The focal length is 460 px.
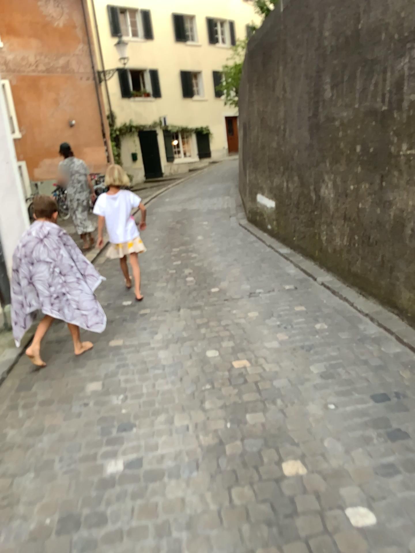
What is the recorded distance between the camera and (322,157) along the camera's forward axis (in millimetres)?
4504

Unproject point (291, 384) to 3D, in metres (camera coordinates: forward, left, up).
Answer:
(2.67, -0.49, -0.64)

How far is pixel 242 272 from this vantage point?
4.91 metres

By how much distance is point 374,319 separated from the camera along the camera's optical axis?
3.44 metres

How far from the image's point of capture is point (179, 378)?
285 centimetres

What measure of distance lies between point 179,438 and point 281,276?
2691mm

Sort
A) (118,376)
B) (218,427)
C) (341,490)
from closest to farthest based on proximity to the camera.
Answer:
1. (341,490)
2. (218,427)
3. (118,376)

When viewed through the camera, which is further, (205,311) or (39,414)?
(205,311)

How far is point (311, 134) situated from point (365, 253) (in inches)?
63.5

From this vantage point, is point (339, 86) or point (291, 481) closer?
point (291, 481)

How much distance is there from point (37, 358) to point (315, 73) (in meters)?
3.68

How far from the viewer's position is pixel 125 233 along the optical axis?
426 centimetres

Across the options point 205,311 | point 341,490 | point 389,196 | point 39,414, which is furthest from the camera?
point 205,311

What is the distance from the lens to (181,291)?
4.47 metres

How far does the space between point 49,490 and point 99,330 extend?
1.25 metres

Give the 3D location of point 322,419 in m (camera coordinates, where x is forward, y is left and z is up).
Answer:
(2.33, -0.58, -0.73)

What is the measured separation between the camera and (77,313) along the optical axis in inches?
118

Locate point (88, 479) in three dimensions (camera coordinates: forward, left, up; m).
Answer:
(2.03, 0.53, -0.91)

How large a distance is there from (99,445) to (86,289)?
1.13 metres

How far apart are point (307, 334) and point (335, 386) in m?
0.72

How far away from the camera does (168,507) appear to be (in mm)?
1841

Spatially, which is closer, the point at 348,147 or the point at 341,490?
the point at 341,490

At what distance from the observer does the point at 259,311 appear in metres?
3.84
